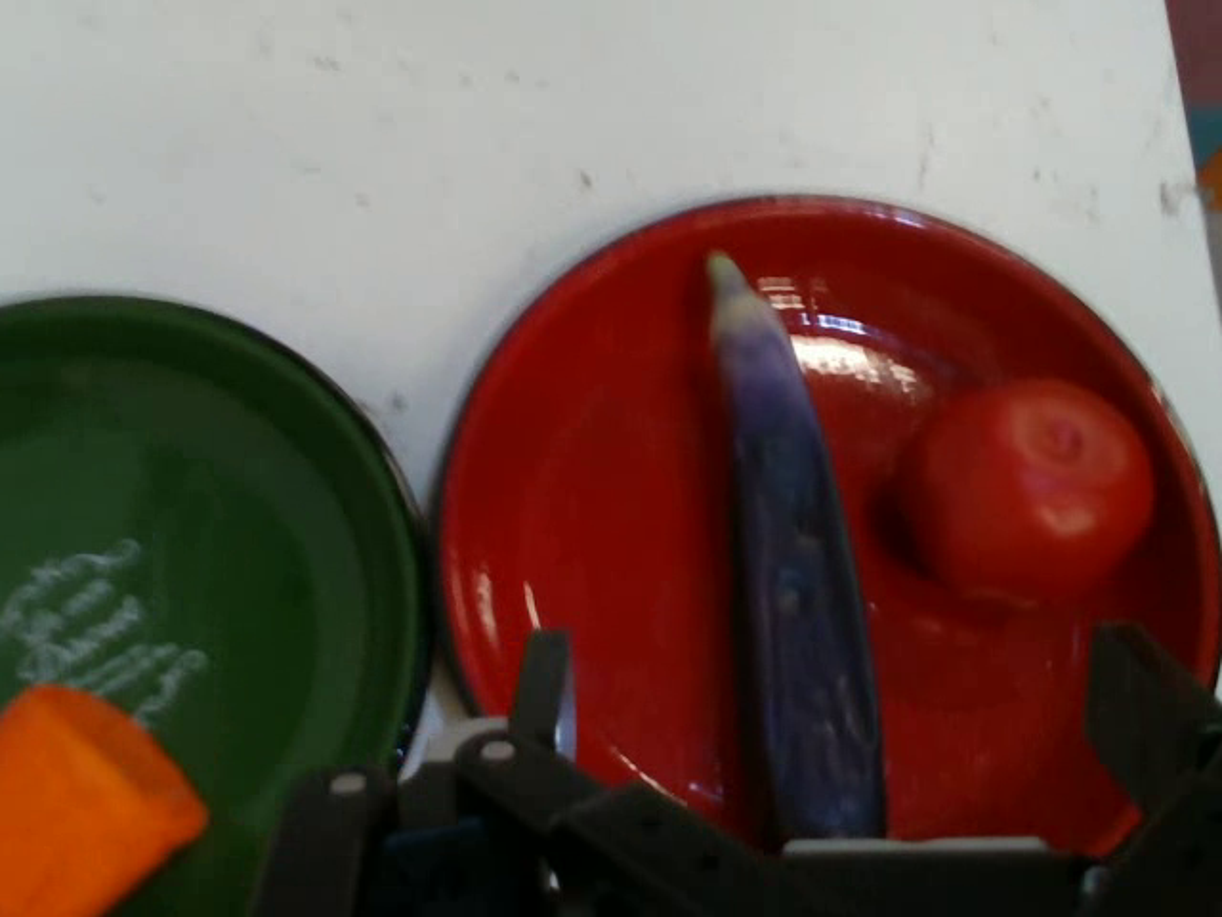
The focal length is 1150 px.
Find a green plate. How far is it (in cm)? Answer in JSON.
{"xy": [189, 478], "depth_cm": 37.8}
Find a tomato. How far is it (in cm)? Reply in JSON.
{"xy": [1032, 486], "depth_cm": 34.2}
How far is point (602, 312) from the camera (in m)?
0.390
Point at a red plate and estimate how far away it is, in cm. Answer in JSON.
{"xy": [575, 518], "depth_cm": 38.5}
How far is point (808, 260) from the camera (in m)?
0.406
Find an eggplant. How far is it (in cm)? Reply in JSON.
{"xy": [800, 633], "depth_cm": 34.4}
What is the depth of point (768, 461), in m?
0.363
